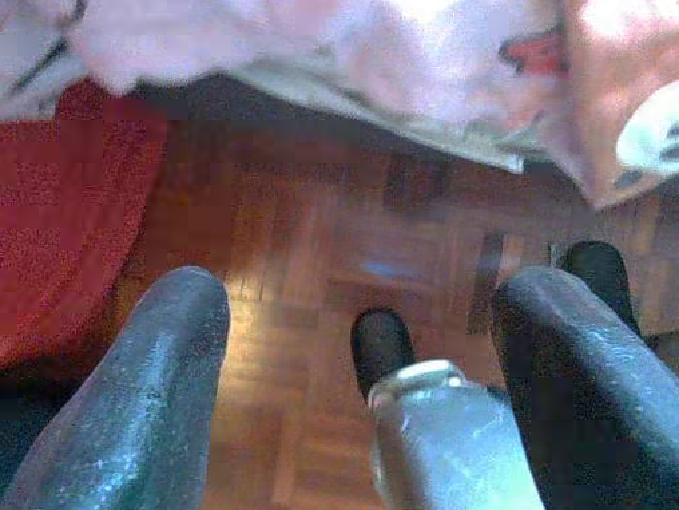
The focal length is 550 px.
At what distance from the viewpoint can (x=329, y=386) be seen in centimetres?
64.1

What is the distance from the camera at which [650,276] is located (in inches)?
24.93

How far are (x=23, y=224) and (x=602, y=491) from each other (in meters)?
0.427

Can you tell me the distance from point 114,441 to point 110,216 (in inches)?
20.92

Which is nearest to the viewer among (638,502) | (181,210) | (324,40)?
(638,502)

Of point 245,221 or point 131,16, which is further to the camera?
point 245,221

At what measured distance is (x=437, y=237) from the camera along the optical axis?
640 millimetres

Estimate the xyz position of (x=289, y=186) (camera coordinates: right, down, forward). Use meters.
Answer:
(-0.060, -0.080, 0.638)

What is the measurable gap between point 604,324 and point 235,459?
0.634 m

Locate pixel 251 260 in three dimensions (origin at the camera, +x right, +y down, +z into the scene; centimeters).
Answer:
(-10.5, 0.8, 64.0)

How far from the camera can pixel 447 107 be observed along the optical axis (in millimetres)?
238

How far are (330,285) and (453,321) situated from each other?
0.499 ft

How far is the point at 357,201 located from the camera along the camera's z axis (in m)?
0.641

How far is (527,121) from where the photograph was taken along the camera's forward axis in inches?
9.16

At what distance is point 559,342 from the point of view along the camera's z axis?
3.04 inches

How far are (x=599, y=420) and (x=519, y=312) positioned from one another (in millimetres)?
28

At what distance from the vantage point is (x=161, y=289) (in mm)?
88

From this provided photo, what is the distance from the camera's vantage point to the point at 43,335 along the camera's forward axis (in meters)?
0.494

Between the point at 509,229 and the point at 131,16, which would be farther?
the point at 509,229

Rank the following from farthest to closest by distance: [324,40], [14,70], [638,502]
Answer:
[14,70] → [324,40] → [638,502]

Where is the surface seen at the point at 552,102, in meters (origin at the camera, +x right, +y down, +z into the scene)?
(0.087, -0.062, 0.224)

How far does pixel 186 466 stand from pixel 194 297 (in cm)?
2.6
